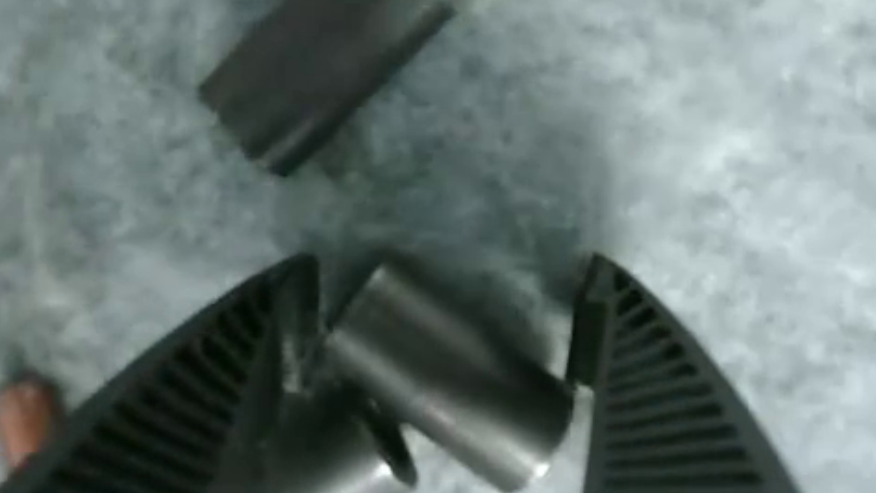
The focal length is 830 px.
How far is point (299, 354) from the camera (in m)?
0.113
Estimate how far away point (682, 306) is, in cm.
11.9
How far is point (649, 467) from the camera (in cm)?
8.4
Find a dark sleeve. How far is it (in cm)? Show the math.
Location: (328, 45)
Edge pixels: (280, 5), (369, 96)
Size in pixels = √((369 - 280)² + (96 - 5)²) = 127 px
Actual size ≈ 1.6 cm
Distance = focal length × actual size / size in pixels = 830 × 1.6 / 127 = 10.5 cm
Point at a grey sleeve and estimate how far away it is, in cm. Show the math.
Location: (454, 379)
Edge pixels: (352, 301), (554, 452)
Size in pixels = √((554 - 352)² + (452 - 301)²) = 252 px
Actual size ≈ 3.2 cm
Distance = focal length × actual size / size in pixels = 830 × 3.2 / 252 = 10.5 cm
